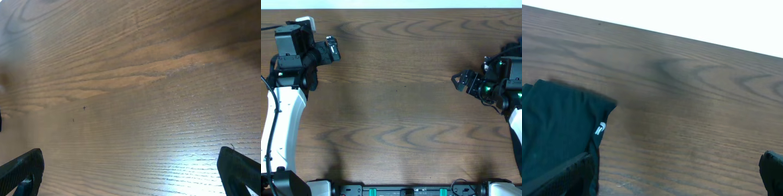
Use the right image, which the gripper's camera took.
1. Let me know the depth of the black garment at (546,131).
From the lens, the black garment at (546,131) is about 281 mm away.
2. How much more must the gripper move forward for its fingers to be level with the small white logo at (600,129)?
The forward offset of the small white logo at (600,129) from the gripper's fingertips along the gripper's pointing direction is 176 mm.
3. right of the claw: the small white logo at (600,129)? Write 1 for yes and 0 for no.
0
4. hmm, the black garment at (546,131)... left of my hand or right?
The black garment at (546,131) lies to the gripper's left.
